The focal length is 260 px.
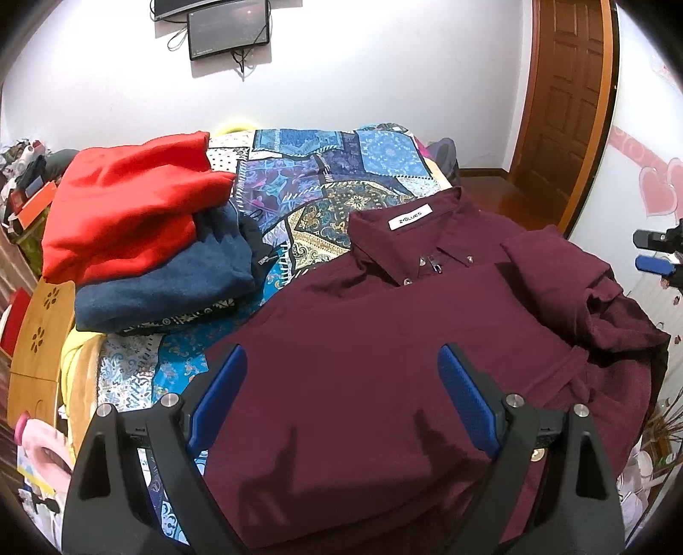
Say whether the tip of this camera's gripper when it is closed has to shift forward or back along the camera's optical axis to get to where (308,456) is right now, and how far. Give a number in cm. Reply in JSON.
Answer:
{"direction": "forward", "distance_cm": 2.6}

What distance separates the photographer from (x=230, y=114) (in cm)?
108.9

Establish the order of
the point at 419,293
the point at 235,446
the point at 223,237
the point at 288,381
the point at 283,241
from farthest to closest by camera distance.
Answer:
the point at 283,241 > the point at 223,237 > the point at 419,293 > the point at 288,381 > the point at 235,446

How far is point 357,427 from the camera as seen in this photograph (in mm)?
167

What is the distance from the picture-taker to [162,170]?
254 mm

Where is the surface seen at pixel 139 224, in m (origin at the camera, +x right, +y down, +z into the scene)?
(-0.215, -0.056, 0.214)

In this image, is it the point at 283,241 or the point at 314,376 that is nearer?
the point at 314,376

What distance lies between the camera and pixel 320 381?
21.1 centimetres

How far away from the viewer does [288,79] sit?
105.4cm

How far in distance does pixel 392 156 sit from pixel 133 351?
76.0 centimetres

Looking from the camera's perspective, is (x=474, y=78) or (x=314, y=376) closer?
(x=314, y=376)

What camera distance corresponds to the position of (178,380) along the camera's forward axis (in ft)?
0.898

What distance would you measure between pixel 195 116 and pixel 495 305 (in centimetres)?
148.0

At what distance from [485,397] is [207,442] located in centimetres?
9.1

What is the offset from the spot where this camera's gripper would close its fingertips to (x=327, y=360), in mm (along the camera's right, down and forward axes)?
(-13, 40, 98)

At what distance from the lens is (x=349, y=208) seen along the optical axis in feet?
1.259

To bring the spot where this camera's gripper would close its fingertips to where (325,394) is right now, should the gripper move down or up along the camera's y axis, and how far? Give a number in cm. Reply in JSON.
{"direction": "down", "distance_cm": 6.1}

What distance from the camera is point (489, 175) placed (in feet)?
6.224

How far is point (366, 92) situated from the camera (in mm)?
1221

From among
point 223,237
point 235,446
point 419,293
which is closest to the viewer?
point 235,446

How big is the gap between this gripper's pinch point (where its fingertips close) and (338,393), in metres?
0.088

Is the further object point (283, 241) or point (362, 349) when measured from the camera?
point (283, 241)

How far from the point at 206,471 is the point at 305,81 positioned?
1516 millimetres

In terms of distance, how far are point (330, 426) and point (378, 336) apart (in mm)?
96

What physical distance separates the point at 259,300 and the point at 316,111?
128.8 centimetres

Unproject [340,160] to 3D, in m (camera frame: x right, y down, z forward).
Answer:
(-0.002, -0.296, 0.623)

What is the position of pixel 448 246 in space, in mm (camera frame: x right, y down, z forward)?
(136, -39, 314)
